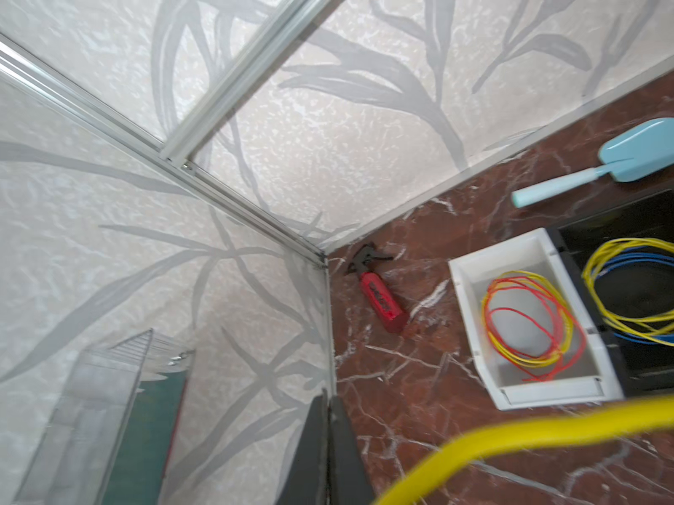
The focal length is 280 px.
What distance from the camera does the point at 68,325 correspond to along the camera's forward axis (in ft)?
1.039

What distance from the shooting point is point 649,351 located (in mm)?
323

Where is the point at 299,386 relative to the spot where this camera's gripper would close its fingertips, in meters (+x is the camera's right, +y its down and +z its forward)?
(-0.072, 0.200, 0.470)

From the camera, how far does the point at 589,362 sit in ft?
1.074

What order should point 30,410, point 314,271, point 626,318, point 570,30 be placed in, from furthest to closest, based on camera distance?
point 314,271 → point 570,30 → point 626,318 → point 30,410

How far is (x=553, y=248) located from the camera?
0.348m

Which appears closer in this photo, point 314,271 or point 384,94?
point 384,94

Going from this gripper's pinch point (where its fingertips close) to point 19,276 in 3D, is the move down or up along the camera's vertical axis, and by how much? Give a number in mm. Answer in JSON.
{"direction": "up", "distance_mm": 26}

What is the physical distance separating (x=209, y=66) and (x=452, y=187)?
458 mm

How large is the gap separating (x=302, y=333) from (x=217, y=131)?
16.21 inches

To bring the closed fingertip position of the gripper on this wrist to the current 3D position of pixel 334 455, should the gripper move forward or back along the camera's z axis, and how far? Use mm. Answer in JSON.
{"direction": "back", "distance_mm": 26}

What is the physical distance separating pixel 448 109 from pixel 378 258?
280 mm

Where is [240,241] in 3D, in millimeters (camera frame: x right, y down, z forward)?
(-198, -20, 577)

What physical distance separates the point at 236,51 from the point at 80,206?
0.287 m

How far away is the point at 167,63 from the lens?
38.4 cm

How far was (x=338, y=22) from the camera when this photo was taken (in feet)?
1.212

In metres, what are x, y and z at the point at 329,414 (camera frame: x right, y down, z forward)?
(-0.002, 0.044, 0.083)

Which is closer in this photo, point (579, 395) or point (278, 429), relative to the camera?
point (579, 395)

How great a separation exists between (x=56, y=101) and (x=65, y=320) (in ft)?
0.938

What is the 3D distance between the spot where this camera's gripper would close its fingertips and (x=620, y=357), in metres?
0.344

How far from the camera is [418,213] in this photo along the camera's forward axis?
588 millimetres

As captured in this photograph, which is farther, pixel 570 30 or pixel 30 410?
pixel 570 30

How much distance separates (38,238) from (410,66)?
527 millimetres

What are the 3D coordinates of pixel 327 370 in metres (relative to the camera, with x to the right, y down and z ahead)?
(-0.022, 0.251, 0.644)

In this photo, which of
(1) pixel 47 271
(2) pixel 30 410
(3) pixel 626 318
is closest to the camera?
(2) pixel 30 410

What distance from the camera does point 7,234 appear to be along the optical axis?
30.3 cm

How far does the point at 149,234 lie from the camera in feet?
1.413
